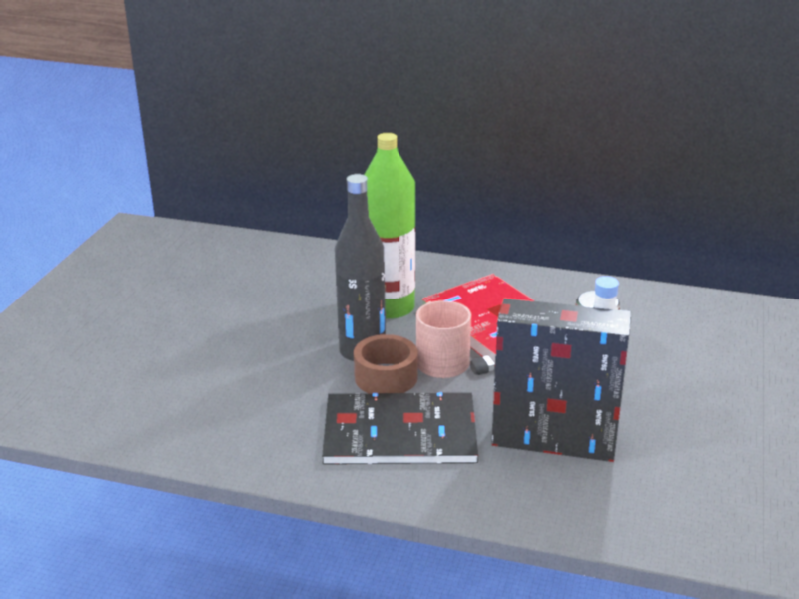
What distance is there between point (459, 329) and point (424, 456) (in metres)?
0.230

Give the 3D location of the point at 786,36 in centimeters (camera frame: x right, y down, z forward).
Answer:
(64.6, -43.9, 178.6)

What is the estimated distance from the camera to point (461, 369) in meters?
1.661

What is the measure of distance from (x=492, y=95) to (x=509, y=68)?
0.062 metres

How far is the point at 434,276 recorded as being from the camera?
1931 millimetres

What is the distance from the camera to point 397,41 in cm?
198.4

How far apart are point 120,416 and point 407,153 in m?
0.811

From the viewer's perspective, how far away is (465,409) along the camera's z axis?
1.563m

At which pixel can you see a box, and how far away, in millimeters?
(559, 378), 1428 millimeters

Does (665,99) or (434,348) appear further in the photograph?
(665,99)

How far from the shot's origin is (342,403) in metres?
1.578

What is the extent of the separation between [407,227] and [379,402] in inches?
12.35

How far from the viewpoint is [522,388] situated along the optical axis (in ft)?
4.757

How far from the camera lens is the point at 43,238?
3698 mm

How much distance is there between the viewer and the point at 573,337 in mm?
1391

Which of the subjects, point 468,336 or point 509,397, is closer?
point 509,397

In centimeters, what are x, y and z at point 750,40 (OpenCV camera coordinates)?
(59.2, -43.7, 180.5)

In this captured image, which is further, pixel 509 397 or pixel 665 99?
pixel 665 99
